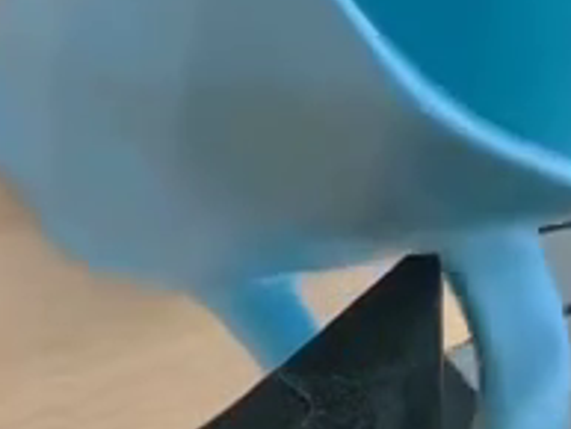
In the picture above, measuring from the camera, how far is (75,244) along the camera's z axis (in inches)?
6.56

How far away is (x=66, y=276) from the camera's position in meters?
0.171

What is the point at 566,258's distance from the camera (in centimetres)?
166.1

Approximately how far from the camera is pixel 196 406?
178mm

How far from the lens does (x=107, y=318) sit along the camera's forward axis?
0.173 metres

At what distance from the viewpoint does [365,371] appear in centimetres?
7.6
